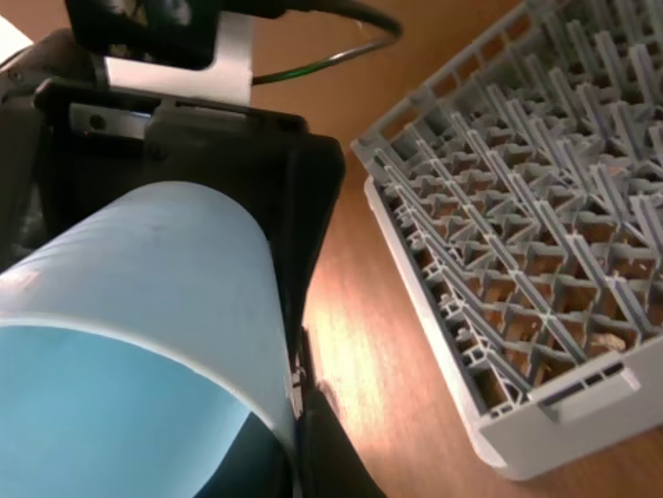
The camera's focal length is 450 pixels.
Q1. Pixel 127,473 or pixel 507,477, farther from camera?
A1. pixel 507,477

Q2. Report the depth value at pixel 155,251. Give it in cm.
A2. 9 cm

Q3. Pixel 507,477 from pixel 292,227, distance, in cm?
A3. 37 cm

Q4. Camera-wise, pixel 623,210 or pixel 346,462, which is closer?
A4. pixel 346,462

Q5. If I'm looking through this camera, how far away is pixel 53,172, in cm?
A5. 15 cm

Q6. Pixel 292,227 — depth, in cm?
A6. 15 cm

